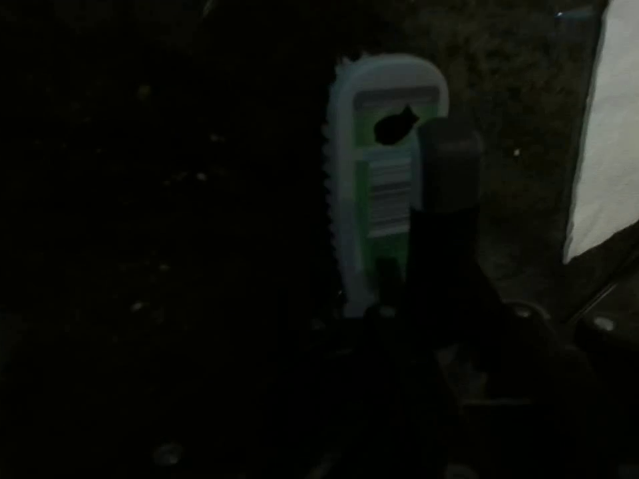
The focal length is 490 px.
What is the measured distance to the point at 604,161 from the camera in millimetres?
282

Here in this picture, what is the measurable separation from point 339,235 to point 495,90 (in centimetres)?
10.7

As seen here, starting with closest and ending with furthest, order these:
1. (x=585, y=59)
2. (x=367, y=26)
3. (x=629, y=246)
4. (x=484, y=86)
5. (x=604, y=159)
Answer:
(x=367, y=26) < (x=484, y=86) < (x=585, y=59) < (x=604, y=159) < (x=629, y=246)

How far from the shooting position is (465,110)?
208 mm

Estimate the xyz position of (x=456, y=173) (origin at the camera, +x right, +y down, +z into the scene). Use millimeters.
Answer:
(34, -16, 121)

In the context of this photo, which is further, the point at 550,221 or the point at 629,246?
the point at 629,246

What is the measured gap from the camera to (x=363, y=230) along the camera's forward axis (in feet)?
0.528

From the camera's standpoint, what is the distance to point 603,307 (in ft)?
1.224

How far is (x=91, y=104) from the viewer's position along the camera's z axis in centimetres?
13.7

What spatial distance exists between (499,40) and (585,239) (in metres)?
0.171

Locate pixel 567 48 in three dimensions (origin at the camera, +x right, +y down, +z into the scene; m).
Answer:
(0.114, -0.088, 0.222)

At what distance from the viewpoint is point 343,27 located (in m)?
0.163

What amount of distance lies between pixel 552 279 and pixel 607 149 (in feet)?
0.287

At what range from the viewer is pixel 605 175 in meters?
0.289

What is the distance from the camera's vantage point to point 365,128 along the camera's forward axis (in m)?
0.152

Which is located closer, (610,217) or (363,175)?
(363,175)

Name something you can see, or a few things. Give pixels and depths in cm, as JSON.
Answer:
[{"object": "brush", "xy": [387, 73], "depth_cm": 14.7}]
